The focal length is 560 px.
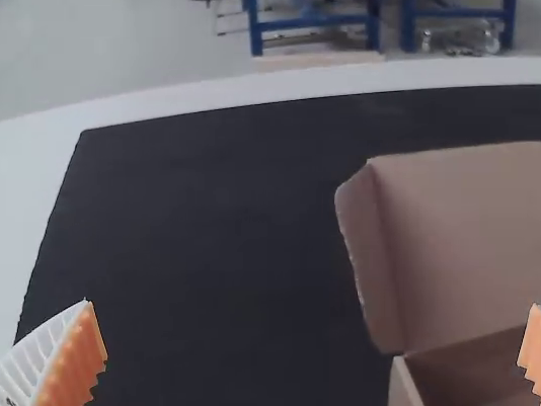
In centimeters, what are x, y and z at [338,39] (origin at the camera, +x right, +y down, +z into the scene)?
(37.9, -93.9, 307.4)

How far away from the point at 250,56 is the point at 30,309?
2.812m

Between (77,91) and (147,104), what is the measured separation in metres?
2.403

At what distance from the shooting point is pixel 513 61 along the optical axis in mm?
942

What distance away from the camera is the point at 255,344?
0.449 metres

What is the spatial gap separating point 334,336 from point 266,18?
3.495 m

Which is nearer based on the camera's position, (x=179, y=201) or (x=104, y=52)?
(x=179, y=201)

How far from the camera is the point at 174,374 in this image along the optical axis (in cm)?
42.9

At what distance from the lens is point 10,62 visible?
12.542 ft

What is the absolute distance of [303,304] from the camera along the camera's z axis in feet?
1.583

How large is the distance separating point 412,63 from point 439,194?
2.157 feet

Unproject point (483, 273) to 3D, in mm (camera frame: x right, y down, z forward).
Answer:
(135, 45, 335)

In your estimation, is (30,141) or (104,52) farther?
(104,52)

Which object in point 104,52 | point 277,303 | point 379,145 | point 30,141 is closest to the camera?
point 277,303

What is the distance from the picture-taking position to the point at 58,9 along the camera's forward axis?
202.94 inches

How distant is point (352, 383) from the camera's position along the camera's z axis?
1.340 ft

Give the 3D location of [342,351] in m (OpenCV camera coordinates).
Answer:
(0.057, 0.119, 0.435)

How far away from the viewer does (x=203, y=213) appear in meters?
0.608

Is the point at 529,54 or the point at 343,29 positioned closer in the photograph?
the point at 529,54

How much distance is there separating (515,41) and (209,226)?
3136mm

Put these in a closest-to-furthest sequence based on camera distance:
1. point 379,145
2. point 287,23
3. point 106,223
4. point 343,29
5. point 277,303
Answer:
point 277,303 → point 106,223 → point 379,145 → point 287,23 → point 343,29

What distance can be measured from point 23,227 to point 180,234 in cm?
21.5

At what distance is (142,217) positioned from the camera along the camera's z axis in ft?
2.006
